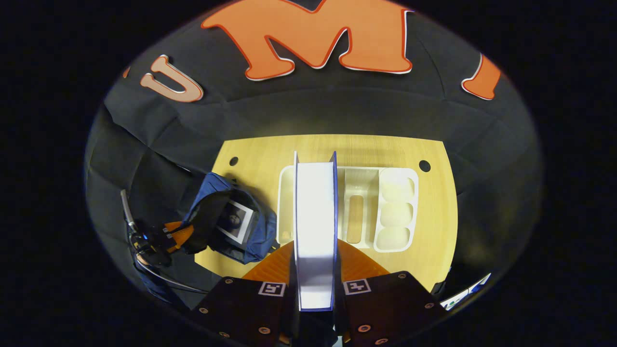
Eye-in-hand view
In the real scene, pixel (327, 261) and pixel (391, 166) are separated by 53.7 centimeters, point to point.
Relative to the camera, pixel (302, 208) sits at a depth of 12.3 centimeters.
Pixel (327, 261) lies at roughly 11.0 centimeters from the camera.
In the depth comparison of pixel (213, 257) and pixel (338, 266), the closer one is pixel (338, 266).
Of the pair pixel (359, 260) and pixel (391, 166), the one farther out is pixel (391, 166).
